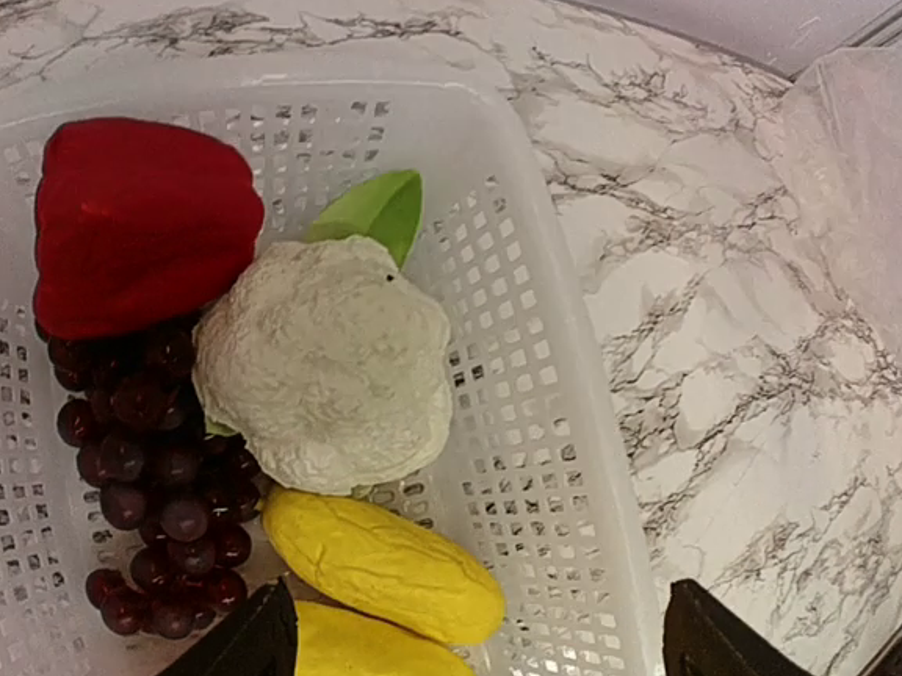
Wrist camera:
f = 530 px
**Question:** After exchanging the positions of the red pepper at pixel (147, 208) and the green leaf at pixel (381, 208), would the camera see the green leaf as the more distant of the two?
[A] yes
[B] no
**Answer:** B

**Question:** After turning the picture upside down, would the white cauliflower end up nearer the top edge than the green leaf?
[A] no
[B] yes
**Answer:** B

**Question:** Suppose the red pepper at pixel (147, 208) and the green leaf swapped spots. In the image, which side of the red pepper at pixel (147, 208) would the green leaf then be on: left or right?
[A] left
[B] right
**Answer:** A

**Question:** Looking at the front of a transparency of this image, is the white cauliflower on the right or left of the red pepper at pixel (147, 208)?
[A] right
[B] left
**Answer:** A

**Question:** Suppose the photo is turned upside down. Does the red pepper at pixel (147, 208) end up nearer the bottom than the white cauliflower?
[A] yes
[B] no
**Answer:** A

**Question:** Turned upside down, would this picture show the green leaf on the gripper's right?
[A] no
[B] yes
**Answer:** B

